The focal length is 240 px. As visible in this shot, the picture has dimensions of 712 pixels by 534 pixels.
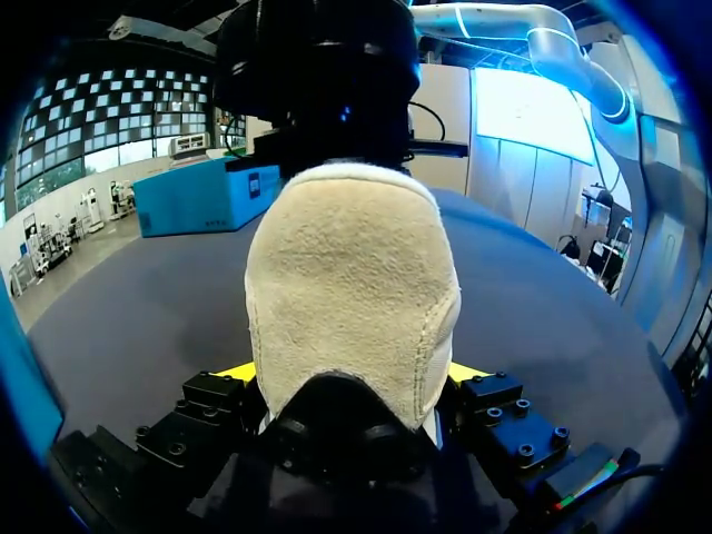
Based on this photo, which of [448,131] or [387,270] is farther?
[448,131]

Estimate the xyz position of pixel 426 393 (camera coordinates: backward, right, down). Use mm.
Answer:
(-70, 25, 41)

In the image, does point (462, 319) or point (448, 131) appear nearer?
point (462, 319)

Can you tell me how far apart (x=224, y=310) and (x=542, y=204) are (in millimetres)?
2799

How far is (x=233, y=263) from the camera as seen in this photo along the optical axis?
0.916ft

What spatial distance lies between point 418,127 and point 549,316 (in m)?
2.149

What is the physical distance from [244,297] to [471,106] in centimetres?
231.3

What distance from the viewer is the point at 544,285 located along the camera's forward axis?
23.6 centimetres

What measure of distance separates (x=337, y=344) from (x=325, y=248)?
2.8cm

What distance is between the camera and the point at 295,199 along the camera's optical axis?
0.066 m

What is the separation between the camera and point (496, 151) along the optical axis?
1.585 meters

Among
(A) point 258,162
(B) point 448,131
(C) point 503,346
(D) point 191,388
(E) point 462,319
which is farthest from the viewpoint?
(B) point 448,131

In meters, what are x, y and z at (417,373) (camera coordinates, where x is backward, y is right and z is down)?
(-0.068, 0.020, 0.032)

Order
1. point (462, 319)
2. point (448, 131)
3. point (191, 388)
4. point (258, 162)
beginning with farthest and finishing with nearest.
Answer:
point (448, 131) > point (462, 319) > point (258, 162) > point (191, 388)

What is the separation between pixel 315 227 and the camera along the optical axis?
0.215 ft

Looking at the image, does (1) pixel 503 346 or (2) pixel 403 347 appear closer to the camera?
(2) pixel 403 347

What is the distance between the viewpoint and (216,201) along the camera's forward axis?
0.367 metres

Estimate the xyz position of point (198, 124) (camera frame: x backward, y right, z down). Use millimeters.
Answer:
(-4135, -3981, -3809)

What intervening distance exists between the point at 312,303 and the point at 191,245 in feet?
1.284

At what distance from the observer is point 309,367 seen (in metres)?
0.068

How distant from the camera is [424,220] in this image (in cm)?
6.7

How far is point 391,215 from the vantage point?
0.064 m

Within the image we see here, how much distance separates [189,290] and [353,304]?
23.7 cm
